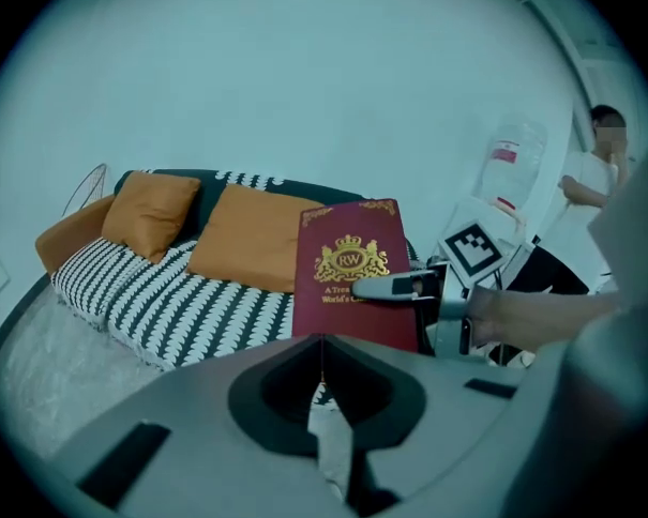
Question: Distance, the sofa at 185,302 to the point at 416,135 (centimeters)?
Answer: 103

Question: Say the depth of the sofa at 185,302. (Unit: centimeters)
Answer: 36

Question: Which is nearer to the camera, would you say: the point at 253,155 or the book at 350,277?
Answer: book at 350,277

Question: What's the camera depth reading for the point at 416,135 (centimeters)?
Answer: 54

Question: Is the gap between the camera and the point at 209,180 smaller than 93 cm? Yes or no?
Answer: yes

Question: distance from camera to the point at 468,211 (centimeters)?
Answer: 61

